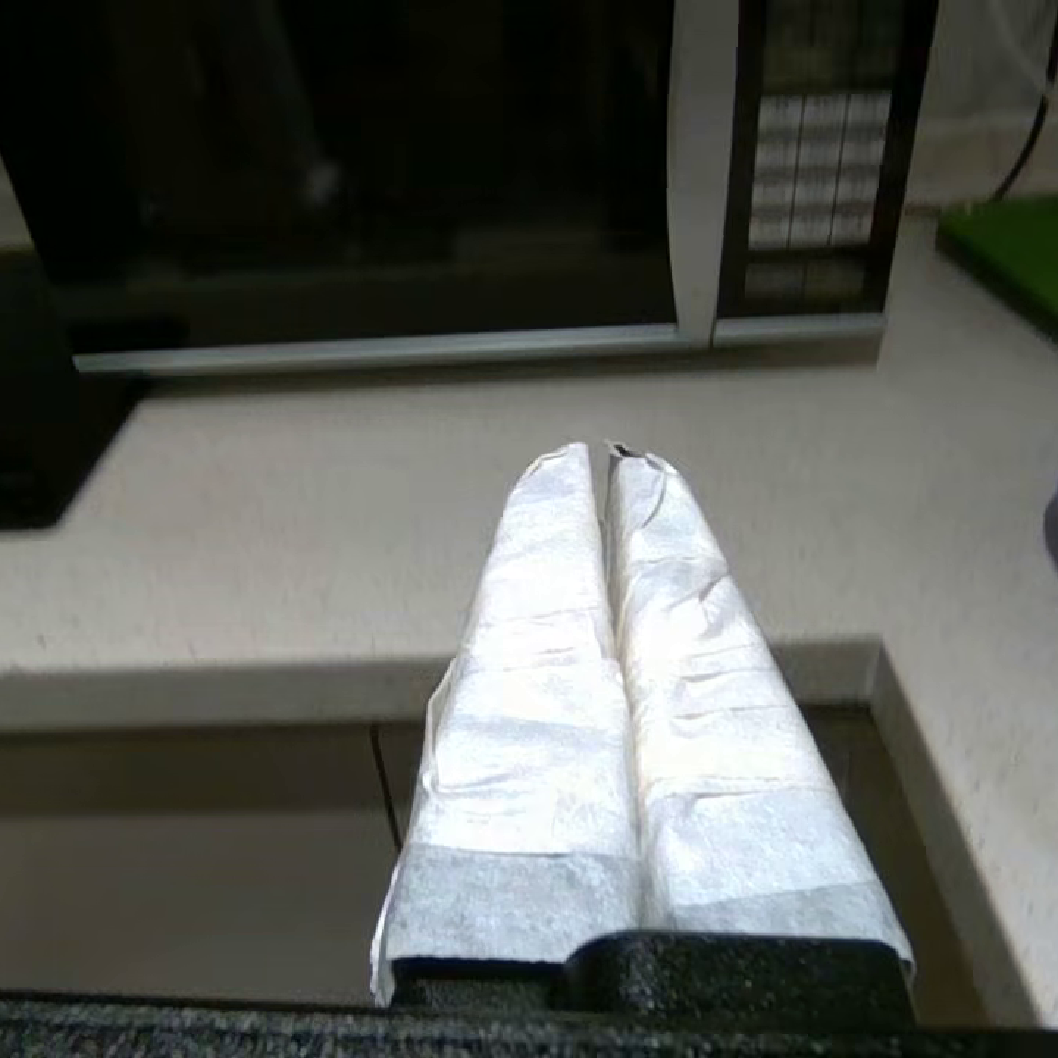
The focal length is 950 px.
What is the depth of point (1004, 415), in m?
0.52
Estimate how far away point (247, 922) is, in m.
0.54
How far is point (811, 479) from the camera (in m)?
0.48
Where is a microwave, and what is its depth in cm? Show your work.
Location: (343, 181)
Opposite edges: (13, 187), (902, 187)
Size in pixels = 902 - 13 = 889 px
Physical size: about 47.6 cm
Distance = focal length * physical size / size in pixels = 950 * 47.6 / 889 = 50.9 cm
